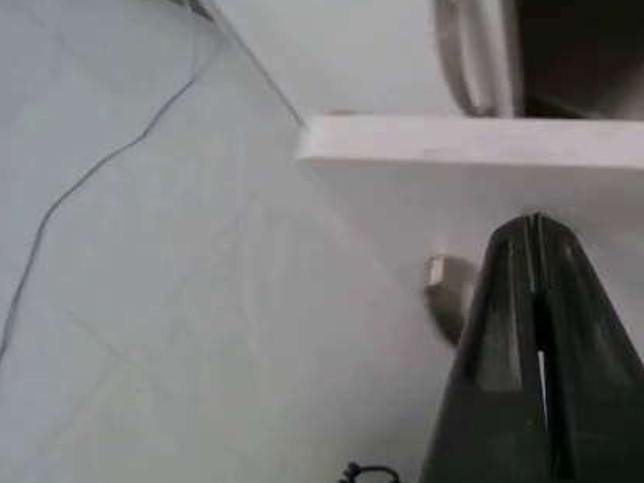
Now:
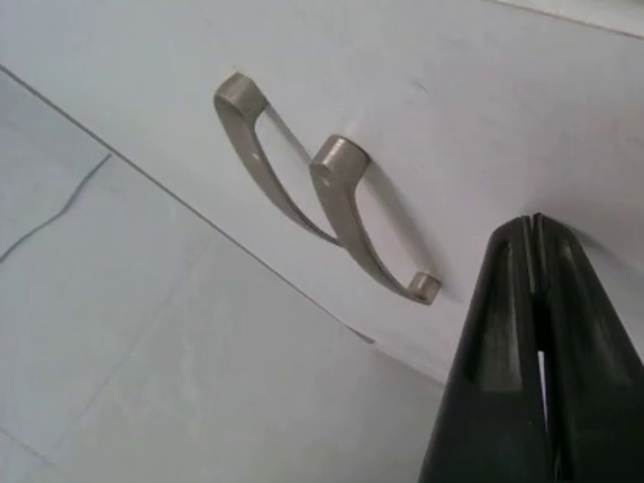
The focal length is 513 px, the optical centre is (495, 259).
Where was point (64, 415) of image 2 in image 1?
[139, 319]
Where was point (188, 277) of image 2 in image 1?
[254, 206]
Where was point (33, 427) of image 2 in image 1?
[111, 327]
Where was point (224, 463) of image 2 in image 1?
[279, 374]
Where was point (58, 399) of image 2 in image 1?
[134, 304]
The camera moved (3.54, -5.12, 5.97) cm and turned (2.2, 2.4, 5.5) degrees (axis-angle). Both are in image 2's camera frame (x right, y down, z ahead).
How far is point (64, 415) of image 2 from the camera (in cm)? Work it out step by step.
In image 1: (139, 319)
Lens distortion: small
Without the rotation = (139, 319) rotated by (-2.2, -2.4, -5.5) degrees = (112, 377)
Shift in x = 112 - 64 = 48 px
Pixels from centre = 112 - 495 = -383 px
Depth = (focal length × move right - pixels from centre × move ahead) / shift = (513 × 3.54 - (-383) × 5.97) / 48 = (1816.02 - (-2286.51)) / 48 = 4102.53 / 48 = 85.5 cm
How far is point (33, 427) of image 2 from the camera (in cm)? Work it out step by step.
In image 1: (111, 327)
Lens distortion: small
Without the rotation = (111, 327) rotated by (-2.2, -2.4, -5.5) degrees = (83, 389)
Shift in x = 83 - 33 = 50 px
Pixels from centre = 83 - 495 = -412 px
Depth = (focal length × move right - pixels from centre × move ahead) / shift = (513 × 3.54 - (-412) × 5.97) / 50 = (1816.02 - (-2459.64)) / 50 = 4275.66 / 50 = 85.5 cm
